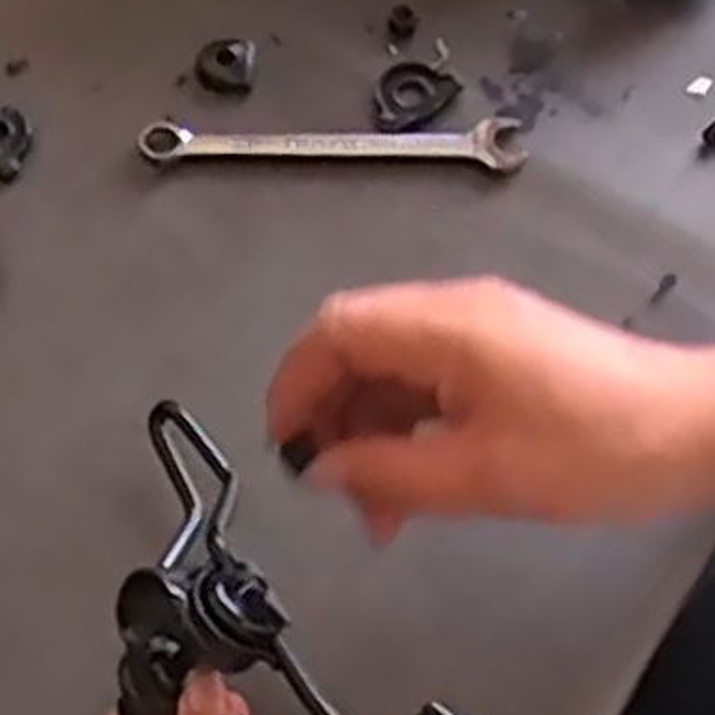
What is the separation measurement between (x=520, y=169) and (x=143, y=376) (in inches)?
7.20

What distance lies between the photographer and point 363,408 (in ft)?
1.403

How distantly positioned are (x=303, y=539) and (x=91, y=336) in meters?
0.126

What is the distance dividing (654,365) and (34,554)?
247mm

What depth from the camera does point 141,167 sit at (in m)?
0.544

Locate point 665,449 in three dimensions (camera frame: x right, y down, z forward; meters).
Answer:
(0.091, 0.027, 0.377)

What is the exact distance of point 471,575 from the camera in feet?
1.502

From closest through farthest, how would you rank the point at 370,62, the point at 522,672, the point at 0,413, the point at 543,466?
the point at 543,466 < the point at 522,672 < the point at 0,413 < the point at 370,62

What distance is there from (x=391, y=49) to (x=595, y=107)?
9.7 centimetres

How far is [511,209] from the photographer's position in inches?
20.96

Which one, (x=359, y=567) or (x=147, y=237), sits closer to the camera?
(x=359, y=567)

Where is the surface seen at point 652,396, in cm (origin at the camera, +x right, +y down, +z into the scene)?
(8.9, 1.2, 38.5)

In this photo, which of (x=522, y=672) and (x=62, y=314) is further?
(x=62, y=314)

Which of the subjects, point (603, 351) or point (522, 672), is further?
point (522, 672)

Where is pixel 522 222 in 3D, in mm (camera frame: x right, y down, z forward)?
(70, -58, 531)

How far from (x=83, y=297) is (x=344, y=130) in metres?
0.135

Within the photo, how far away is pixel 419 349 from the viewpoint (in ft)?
1.251

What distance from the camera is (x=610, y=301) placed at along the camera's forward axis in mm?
517

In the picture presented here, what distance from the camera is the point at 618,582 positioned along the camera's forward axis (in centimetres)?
44.6

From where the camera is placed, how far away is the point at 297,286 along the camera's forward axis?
1.690 feet

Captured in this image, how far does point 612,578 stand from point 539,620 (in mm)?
30

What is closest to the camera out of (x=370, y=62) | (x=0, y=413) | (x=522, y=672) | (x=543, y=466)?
(x=543, y=466)

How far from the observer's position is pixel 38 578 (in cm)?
48.5
